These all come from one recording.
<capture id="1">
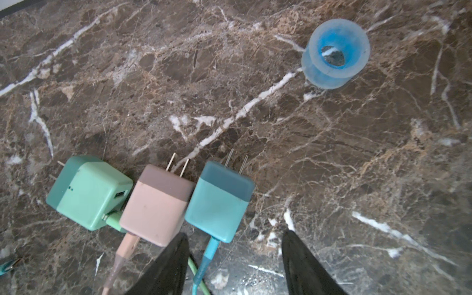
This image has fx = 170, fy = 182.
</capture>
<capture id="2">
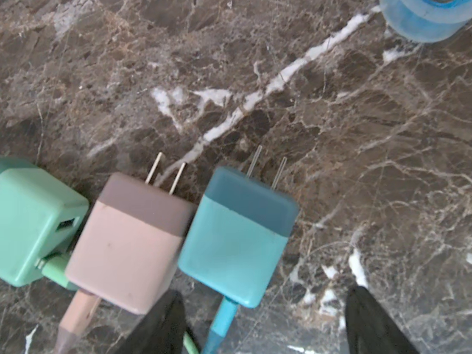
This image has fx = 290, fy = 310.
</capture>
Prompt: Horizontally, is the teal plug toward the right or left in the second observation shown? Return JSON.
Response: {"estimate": "left"}

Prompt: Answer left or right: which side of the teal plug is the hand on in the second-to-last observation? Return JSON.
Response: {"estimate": "right"}

